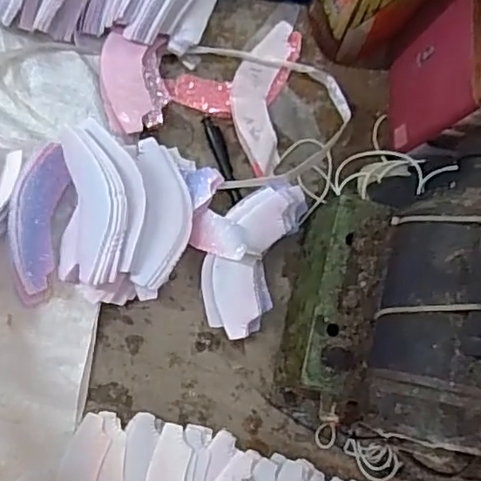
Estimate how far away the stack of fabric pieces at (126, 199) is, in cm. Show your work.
Opposite edges: (93, 118), (93, 301)
Physical size ≈ 14.3 cm
Size in pixels = 301 - 118 = 183 px
Focal length ≈ 610 px
Depth = focal length * physical size / size in pixels = 610 * 14.3 / 183 = 47.7 cm
